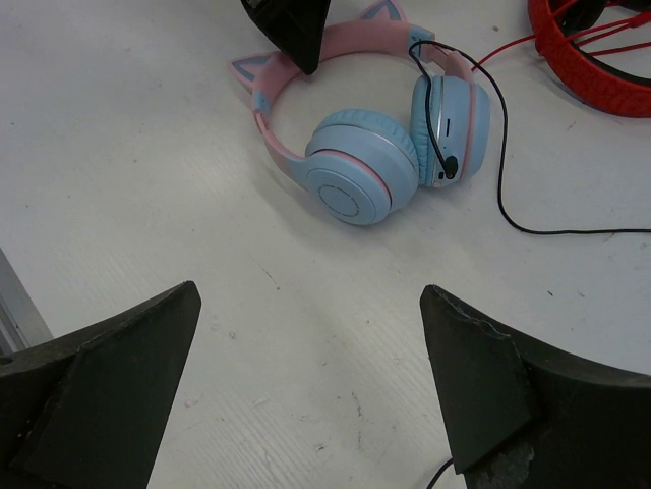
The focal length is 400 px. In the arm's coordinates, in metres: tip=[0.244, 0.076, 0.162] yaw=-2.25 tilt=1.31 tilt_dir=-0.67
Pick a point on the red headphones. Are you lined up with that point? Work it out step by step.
Red headphones: at (615, 92)
Spot straight below the gripper: (328, 357)
Offset right in the picture ≈ 0.234 m
Offset up in the picture ≈ 0.202 m
Picture right, in the arm's axes = (cos(yaw), sin(yaw)) = (cos(-2.25), sin(-2.25)) = (-0.628, -0.778)
Picture up, in the arm's axes = (-sin(yaw), cos(yaw)) = (0.778, -0.628)
Move = offset right × picture right + offset up × picture up = 0.234 × (-0.628, -0.778) + 0.202 × (0.778, -0.628) = (0.010, -0.309) m
Target = tip + move = (0.244, 0.076) + (0.010, -0.309) = (0.254, -0.233) m
Length of the move = √(0.010² + (-0.309)²) = 0.309 m
Lined up (within 0.02 m)? 0.309 ≥ 0.02, so no
